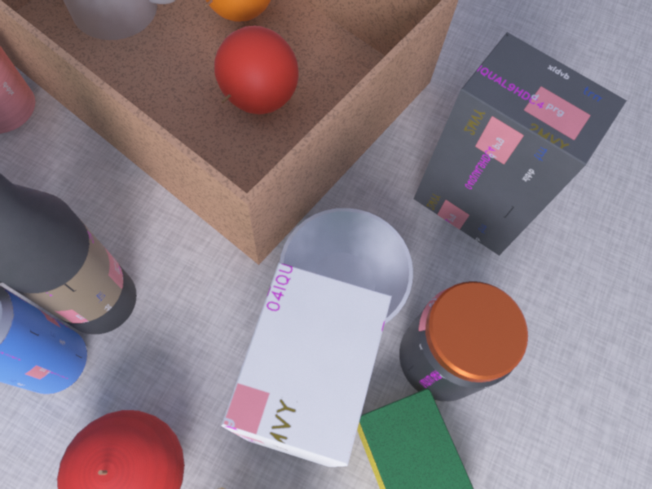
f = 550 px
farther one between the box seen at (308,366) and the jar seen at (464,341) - the jar
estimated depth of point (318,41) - 0.574 m
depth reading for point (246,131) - 0.529 m
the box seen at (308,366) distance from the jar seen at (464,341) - 0.122 m
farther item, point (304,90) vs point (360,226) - point (304,90)
